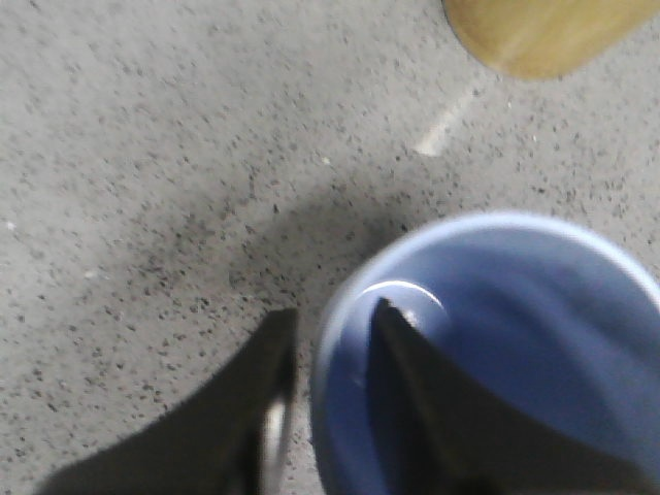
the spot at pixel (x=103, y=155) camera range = 0.198m
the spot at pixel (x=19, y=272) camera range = 0.189m
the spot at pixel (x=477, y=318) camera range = 0.176m
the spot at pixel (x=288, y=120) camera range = 0.206m
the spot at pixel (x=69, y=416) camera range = 0.185m
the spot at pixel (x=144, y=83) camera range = 0.203m
